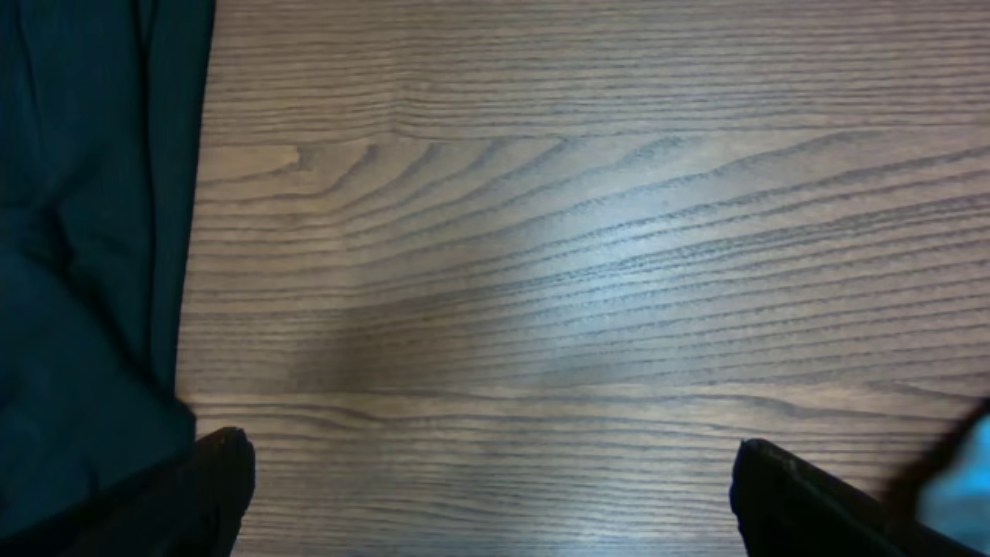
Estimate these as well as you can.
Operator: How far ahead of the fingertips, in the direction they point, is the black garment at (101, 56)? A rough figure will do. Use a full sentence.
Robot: For the fingertips to be even with the black garment at (101, 56), the arm must advance 19 centimeters.
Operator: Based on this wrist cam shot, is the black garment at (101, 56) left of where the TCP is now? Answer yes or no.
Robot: Yes.
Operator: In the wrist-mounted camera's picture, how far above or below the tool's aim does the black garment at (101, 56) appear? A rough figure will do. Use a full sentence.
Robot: Aligning the fingers with the black garment at (101, 56), as seen in the wrist camera, takes a vertical move of 6 centimeters up.
